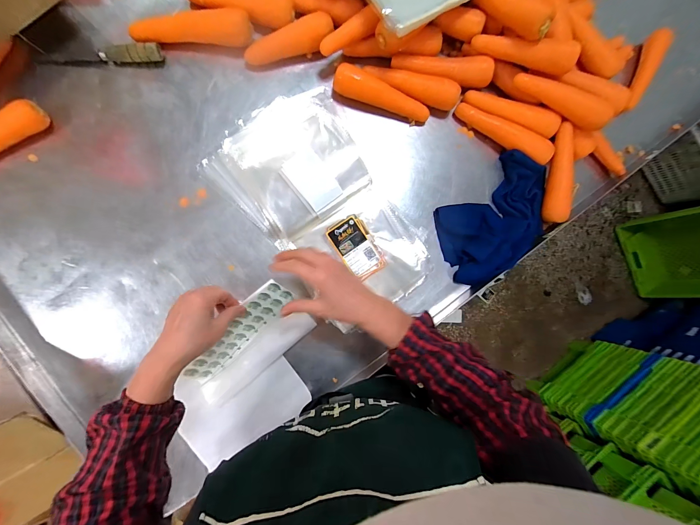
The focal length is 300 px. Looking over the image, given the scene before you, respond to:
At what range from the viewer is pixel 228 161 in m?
0.52

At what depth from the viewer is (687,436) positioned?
1682 mm

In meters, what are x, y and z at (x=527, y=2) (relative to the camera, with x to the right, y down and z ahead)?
(0.298, -0.437, 0.497)

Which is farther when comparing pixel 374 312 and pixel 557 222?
pixel 557 222

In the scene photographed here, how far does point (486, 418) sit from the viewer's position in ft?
1.07

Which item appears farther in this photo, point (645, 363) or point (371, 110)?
point (645, 363)

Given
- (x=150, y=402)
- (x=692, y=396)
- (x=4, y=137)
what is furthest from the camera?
(x=692, y=396)

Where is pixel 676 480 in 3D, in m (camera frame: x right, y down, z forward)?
(1.137, 0.759, 1.029)

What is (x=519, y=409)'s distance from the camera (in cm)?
32.5

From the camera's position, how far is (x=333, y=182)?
50.6cm

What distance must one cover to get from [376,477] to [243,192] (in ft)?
1.51

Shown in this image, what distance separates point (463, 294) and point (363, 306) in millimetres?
281

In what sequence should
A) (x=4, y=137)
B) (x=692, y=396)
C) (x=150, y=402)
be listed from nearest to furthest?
(x=150, y=402)
(x=4, y=137)
(x=692, y=396)

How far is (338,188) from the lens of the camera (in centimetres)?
50.9

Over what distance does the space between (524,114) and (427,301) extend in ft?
1.30

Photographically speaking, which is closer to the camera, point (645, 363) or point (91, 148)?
point (91, 148)

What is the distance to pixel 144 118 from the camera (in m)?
0.52

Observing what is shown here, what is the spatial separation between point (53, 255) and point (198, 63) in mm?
415

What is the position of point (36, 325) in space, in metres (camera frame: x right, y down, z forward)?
(-0.510, 0.102, 0.480)

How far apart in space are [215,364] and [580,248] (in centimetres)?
230.0

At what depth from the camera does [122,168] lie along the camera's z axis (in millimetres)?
515

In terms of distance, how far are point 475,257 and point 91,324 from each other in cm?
68.7

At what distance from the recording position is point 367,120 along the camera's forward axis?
56.5cm
